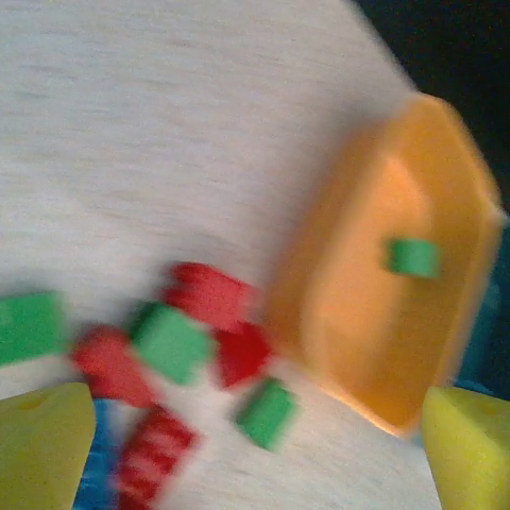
**How far ahead of the fingertips is the orange bin @ (336,320), measured along the gripper's pointing direction (m)? A rough figure will do.**
~0.21 m

**How much left-right adjustment before the fingers are lined up with the orange bin @ (336,320) (m)? A rough figure will do.**
right: 0.07 m

